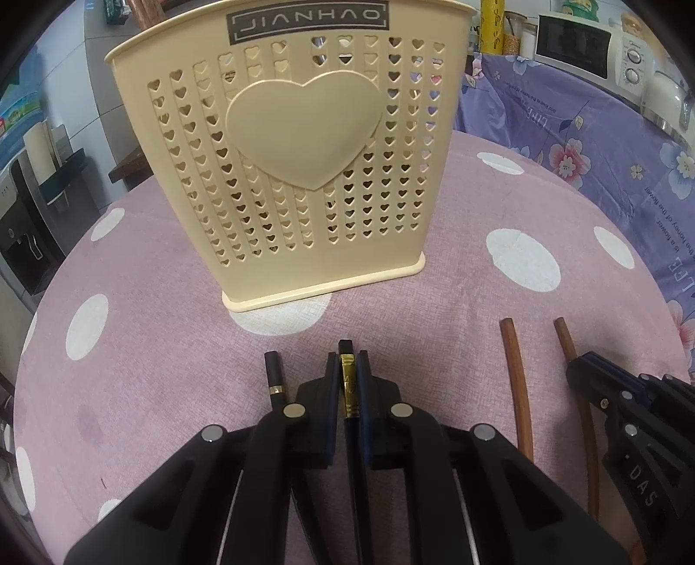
Find the distance between point (145,256) and point (294,392). I need it in centimetres. -> Approx. 19.8 centimetres.
What's the z-distance of point (515,441) from the camera (centimetres)? -> Approx. 9.7 centimetres.
Which has the lower depth value, point (244,94) or point (294,392)? -> Point (244,94).
Work out how much farther point (527,164) lies from the camera than point (316,321) does. I need it in centimetres. -> Approx. 15.3 centimetres.
Compute the depth of point (455,295) in camera coordinates. I need it in centimetres. -> Approx. 15.5 centimetres.
In this image, is point (145,256) over 40 centimetres away from the camera? (yes/no) -> No.
